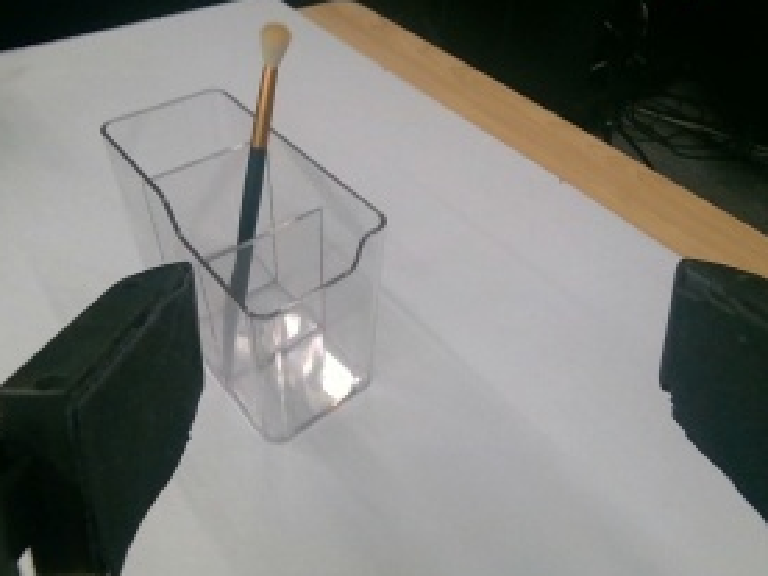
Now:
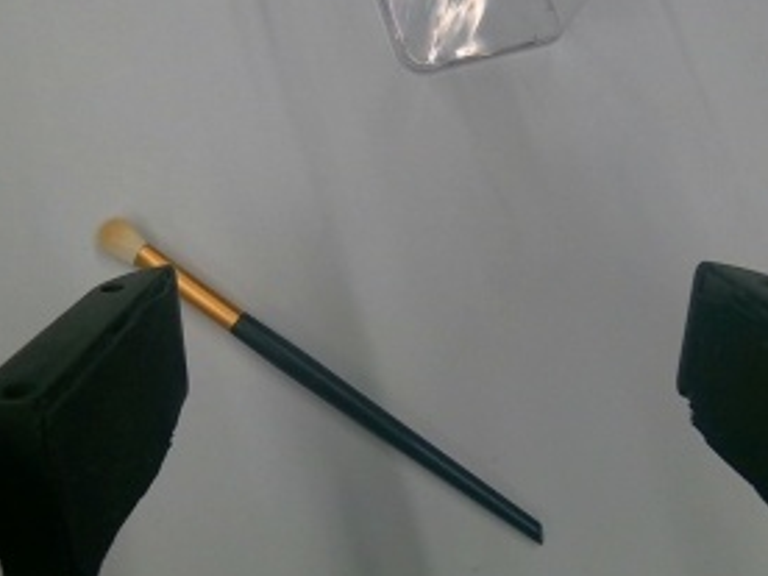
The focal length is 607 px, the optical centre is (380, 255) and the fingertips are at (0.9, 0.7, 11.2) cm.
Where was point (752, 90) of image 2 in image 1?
[513, 363]
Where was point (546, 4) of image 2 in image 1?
[352, 364]
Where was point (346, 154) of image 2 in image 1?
[244, 524]
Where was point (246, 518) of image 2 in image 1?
out of view
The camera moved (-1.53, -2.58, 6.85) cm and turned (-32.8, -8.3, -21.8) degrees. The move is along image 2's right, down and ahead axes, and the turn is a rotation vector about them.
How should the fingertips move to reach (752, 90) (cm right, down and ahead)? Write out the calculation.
In image 1: (513, 363)
Lens distortion: small
With the camera's turn undone = (513, 363) rotated by (32.8, 8.3, 21.8) degrees = (632, 73)
Parallax in x = 632 - 752 = -120 px
Pixels from centre = 632 - 380 = 252 px
Depth = (focal length * move right - pixels from centre * move ahead) / parallax = (607 * (-1.53) - 252 * 6.85) / (-120) = (-928.71 - 1726.2) / (-120) = -2654.91 / (-120) = 22.1 cm
Right of the camera ~ 13.7 cm
Down from the camera ~ -6.1 cm
Offset = (right, down, depth) - fingertips = (13.7, -6.1, 22.1) - (0.9, 0.7, 11.2) = (12.8, -6.8, 10.9) cm
Between the fingers? no
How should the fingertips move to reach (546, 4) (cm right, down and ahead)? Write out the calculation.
In image 1: (352, 364)
Lens distortion: small
With the camera's turn undone = (352, 364) rotated by (32.8, 8.3, 21.8) degrees = (471, 8)
Parallax in x = 471 - 546 = -75 px
Pixels from centre = 471 - 380 = 91 px
Depth = (focal length * move right - pixels from centre * move ahead) / parallax = (607 * (-1.53) - 91 * 6.85) / (-75) = (-928.71 - 623.35) / (-75) = -1552.06 / (-75) = 20.7 cm
Right of the camera = (x - centre x) * depth / focal length = (546 - 380) * 20.7 / 607 = 5.7 cm
Down from the camera = (y - centre y) * depth / focal length = (4 - 255) * 20.7 / 607 = -8.6 cm
Offset = (right, down, depth) - fingertips = (5.7, -8.6, 20.7) - (0.9, 0.7, 11.2) = (4.8, -9.3, 9.5) cm
Between the fingers? no
